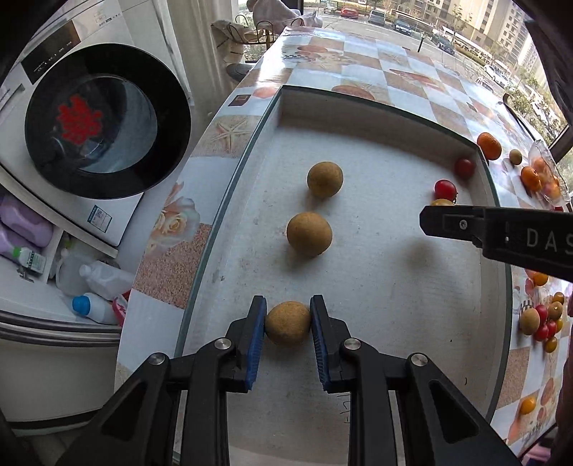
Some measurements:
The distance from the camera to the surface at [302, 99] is 17 cm.
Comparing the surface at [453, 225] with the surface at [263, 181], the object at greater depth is the surface at [263, 181].
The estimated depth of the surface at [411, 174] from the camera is 17 cm.
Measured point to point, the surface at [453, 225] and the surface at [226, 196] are 13 cm apart.
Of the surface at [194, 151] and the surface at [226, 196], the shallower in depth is the surface at [226, 196].
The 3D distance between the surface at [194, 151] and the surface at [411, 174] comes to 20 cm.
